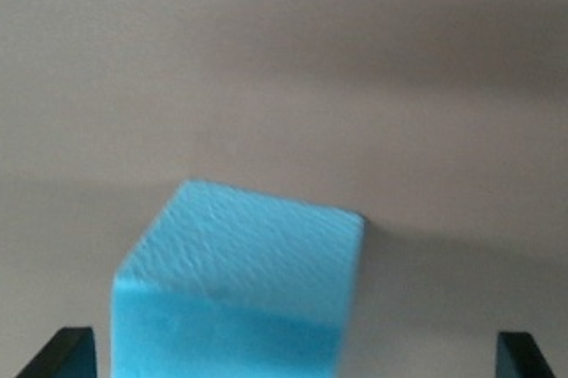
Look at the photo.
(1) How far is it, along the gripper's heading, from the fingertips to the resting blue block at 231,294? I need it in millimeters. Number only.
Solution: 17
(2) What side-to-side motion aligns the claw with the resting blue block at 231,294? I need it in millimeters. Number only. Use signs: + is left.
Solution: 20
